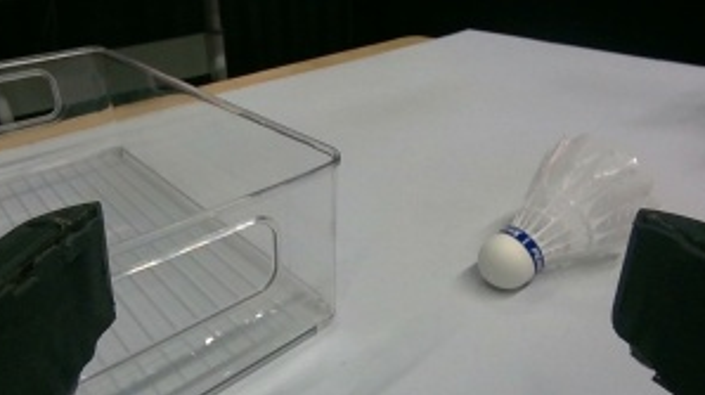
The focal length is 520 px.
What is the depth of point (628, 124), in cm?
42.3
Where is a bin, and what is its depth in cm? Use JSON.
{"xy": [166, 211], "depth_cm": 31.2}
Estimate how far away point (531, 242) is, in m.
0.231
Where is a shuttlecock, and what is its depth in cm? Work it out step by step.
Pixel: (571, 211)
Endpoints: (525, 285), (621, 153)
Apparent span = √((621 − 525)² + (285 − 153)²) = 163 px
True span ≈ 7.6 cm
Depth = focal length × true span ÷ apparent span = 520 × 7.6 ÷ 163 = 24.2 cm
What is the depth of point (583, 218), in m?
0.232
